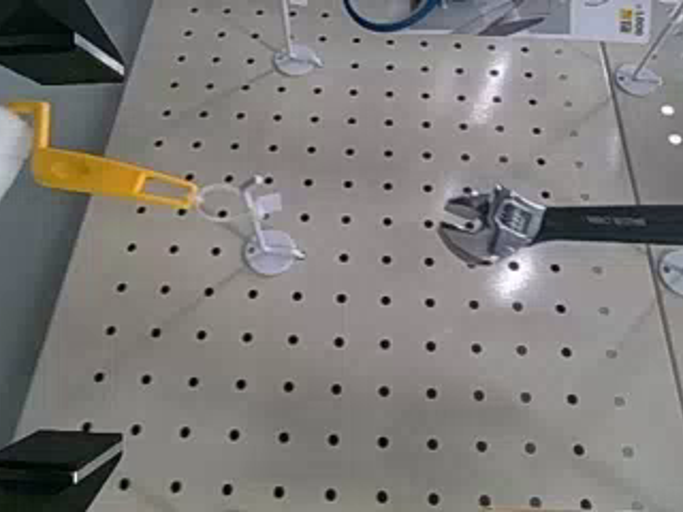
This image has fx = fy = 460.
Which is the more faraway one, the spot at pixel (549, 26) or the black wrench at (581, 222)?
The spot at pixel (549, 26)
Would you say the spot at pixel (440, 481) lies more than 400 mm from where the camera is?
No
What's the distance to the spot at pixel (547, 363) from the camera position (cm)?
28.6 cm
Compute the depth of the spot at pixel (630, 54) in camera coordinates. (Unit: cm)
39.1 cm
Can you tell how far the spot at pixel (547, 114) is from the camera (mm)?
364 mm
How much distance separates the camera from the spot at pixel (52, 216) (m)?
0.361 m
